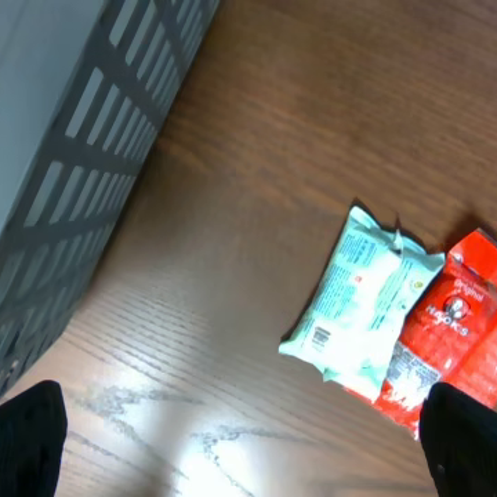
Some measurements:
[request] What's the straight-line gap from fingertip to the red packet? A rough figure will do.
[reply] 0.30 metres
